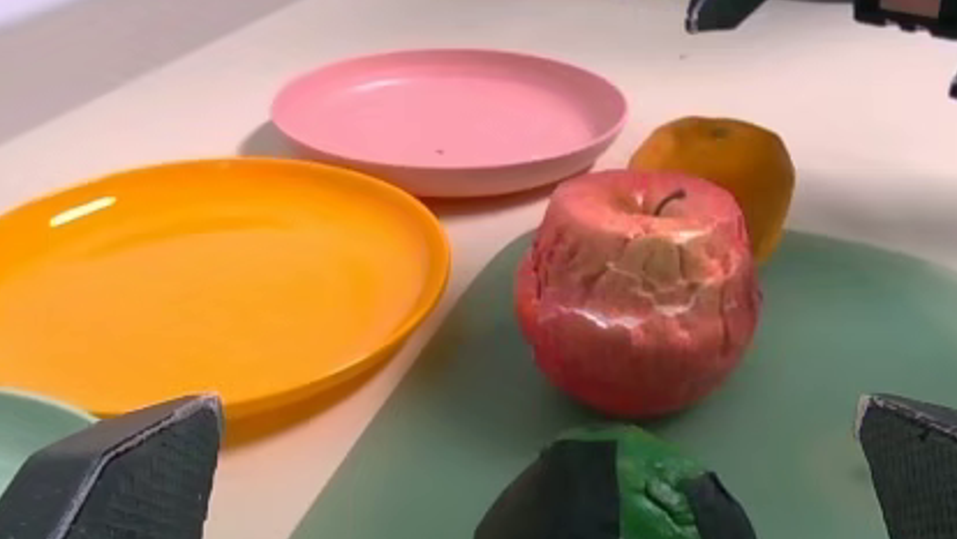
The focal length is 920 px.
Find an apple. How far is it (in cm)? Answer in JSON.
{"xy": [639, 292], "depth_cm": 26.2}
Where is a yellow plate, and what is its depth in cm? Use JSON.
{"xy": [250, 281], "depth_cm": 37.4}
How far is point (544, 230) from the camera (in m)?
0.280
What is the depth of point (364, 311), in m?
0.350
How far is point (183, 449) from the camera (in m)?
0.090
